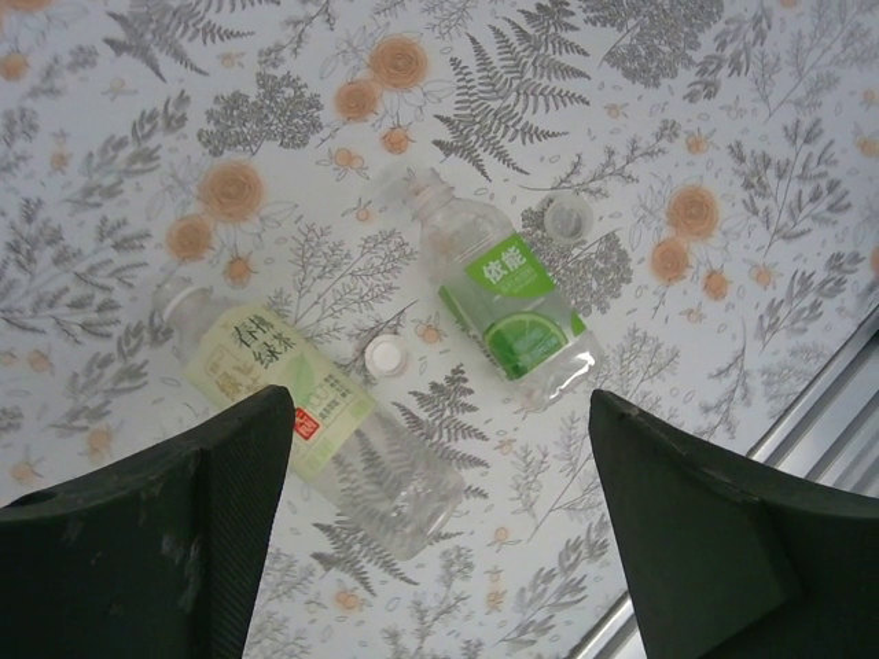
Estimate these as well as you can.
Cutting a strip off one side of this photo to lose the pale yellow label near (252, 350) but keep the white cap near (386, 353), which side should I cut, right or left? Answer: left
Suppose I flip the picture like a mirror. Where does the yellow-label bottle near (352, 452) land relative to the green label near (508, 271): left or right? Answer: right
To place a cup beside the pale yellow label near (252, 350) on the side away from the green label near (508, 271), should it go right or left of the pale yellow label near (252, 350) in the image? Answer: left
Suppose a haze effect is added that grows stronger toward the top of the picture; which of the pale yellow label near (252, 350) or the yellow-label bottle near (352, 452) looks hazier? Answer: the pale yellow label
